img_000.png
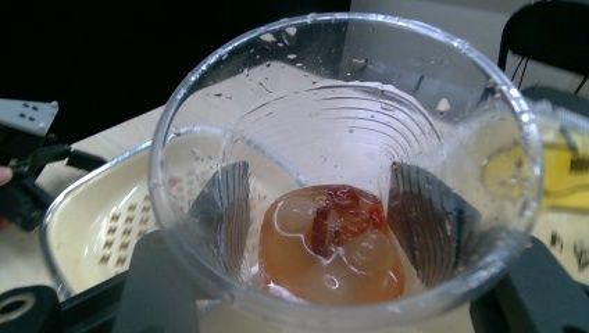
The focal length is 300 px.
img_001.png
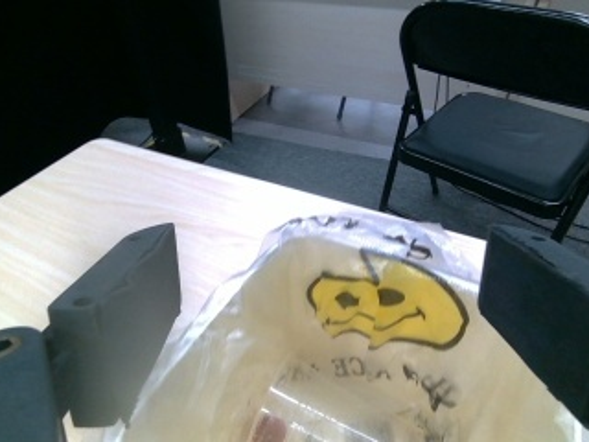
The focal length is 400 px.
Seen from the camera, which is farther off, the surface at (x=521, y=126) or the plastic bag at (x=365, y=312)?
The surface at (x=521, y=126)

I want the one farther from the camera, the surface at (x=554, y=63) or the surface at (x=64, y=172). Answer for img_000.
The surface at (x=554, y=63)

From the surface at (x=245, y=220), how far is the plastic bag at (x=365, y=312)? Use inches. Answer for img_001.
10.3 in

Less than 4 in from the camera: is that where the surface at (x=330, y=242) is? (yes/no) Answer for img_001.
No

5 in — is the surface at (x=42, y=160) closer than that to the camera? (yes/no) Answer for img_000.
No

